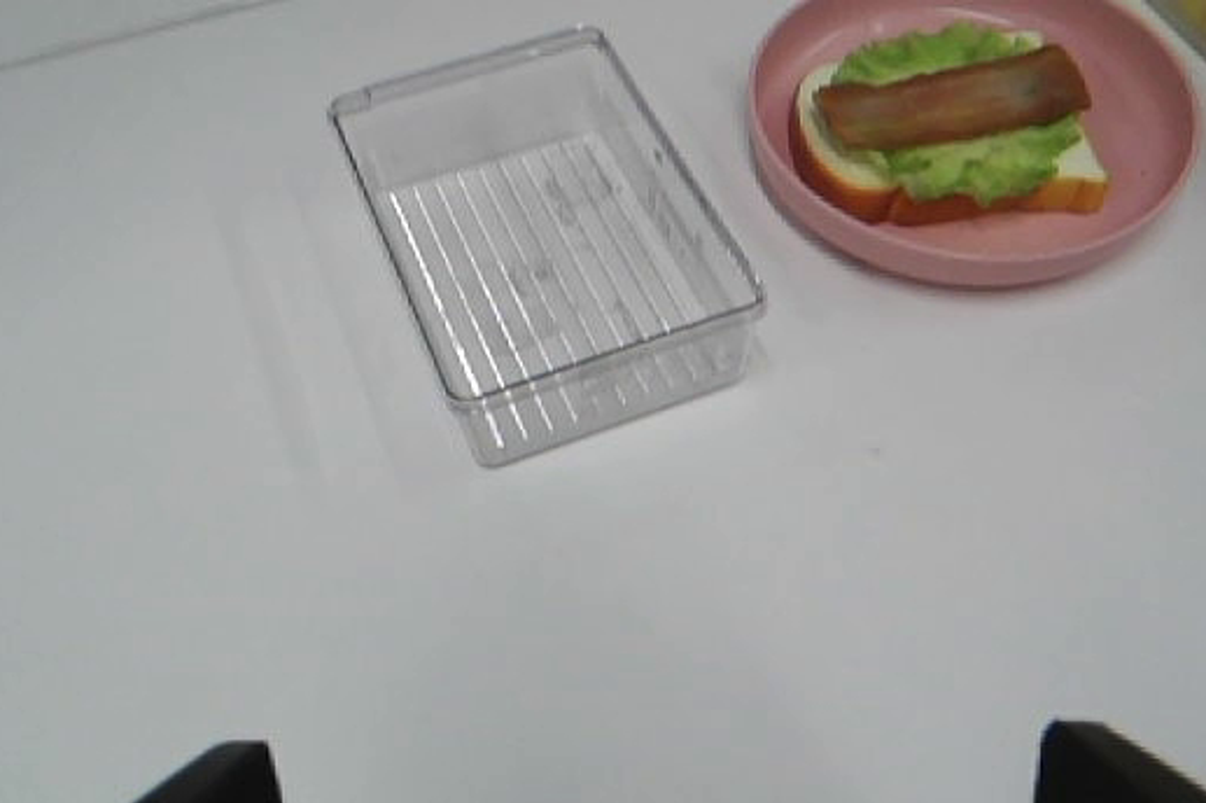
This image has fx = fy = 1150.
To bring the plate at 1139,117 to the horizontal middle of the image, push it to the left.
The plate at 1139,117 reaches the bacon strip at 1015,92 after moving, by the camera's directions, 2.6 inches to the left, 0.2 inches up and 0.9 inches back.
